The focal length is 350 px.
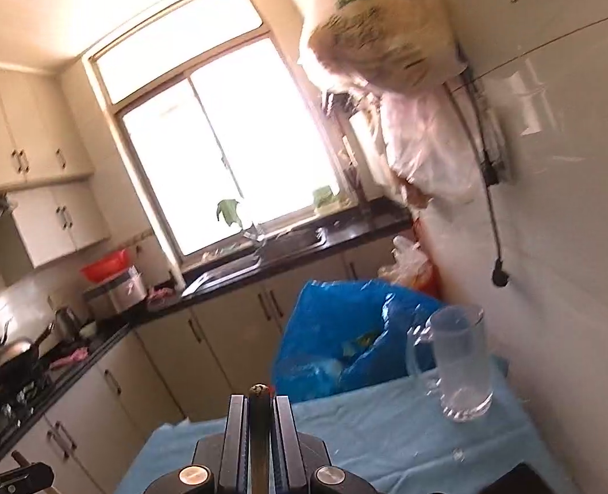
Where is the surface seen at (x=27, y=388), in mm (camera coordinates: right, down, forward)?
(-1129, 534, 1028)

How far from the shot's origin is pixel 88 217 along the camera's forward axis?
1.926 meters

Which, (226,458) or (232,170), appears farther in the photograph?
(232,170)

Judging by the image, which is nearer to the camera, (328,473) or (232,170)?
(328,473)

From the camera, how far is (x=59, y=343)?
5.301ft

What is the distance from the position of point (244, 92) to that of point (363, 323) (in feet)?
5.485

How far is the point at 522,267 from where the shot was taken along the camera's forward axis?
1.808 feet

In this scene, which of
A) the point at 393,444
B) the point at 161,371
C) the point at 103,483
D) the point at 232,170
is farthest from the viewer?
the point at 232,170

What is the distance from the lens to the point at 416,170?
64.8cm

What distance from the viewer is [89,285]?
194.7cm

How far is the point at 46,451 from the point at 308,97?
210.8 cm

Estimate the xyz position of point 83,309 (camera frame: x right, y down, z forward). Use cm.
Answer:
(-138.2, 35.1, 187.9)

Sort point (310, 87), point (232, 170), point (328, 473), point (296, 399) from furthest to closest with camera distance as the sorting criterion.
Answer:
point (232, 170) → point (310, 87) → point (296, 399) → point (328, 473)

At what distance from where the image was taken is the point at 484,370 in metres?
0.421

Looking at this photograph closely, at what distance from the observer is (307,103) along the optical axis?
6.343 feet

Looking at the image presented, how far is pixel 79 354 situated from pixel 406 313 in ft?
4.522

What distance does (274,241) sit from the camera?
1671mm

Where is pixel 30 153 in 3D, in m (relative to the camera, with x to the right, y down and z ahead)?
(-1.438, -0.599, 1.455)

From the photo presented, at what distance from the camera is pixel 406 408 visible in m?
0.503

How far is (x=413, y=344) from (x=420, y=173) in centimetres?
33.6

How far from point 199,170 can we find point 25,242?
112.8 cm

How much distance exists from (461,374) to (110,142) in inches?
90.57

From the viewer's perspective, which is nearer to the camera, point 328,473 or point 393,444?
point 328,473
